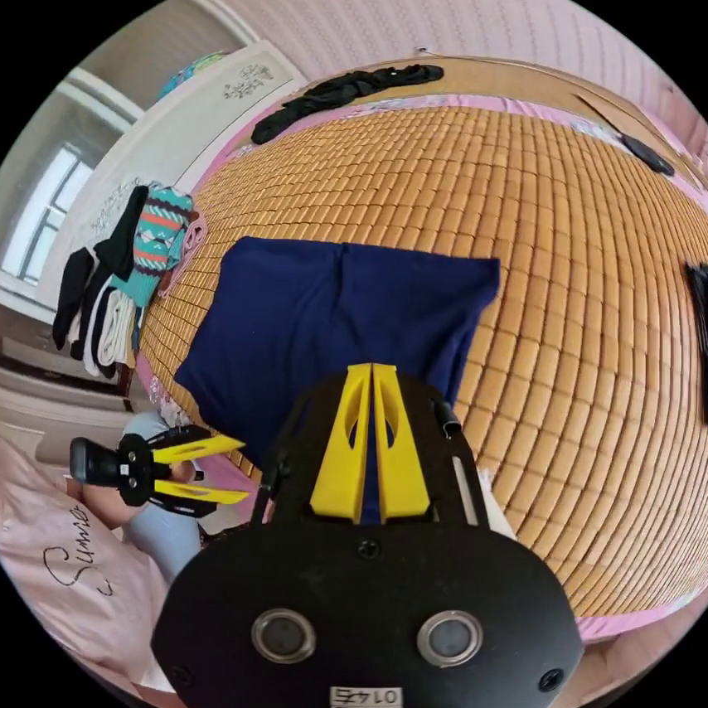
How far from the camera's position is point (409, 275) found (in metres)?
0.241

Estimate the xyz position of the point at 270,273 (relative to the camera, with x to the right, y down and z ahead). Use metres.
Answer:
(-0.126, -0.121, 0.329)

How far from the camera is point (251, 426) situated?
278mm

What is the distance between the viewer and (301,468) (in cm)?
6.7

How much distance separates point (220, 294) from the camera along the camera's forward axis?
1.201 ft

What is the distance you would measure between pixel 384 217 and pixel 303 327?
181 millimetres

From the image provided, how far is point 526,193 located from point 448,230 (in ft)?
0.417

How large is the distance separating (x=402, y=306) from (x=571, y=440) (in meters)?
0.208

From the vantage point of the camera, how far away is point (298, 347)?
275mm

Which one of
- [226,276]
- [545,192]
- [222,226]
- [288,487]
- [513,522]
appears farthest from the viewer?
[222,226]

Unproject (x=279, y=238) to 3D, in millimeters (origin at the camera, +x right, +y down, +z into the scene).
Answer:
(-127, -195, 359)

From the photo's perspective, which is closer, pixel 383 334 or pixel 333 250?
pixel 383 334

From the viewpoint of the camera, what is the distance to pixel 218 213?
1.716 ft

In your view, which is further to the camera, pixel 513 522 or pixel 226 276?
pixel 226 276

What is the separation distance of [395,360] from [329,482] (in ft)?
0.557

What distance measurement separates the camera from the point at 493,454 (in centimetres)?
16.3

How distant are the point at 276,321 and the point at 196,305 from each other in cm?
25.1

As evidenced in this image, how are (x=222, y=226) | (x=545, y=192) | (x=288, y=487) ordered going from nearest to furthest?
(x=288, y=487), (x=545, y=192), (x=222, y=226)

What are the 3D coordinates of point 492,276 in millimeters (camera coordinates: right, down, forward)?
(136, -79, 201)

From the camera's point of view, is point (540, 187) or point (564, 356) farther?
point (540, 187)

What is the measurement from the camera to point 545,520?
0.415ft

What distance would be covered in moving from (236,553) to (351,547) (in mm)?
28

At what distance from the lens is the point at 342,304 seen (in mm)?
265
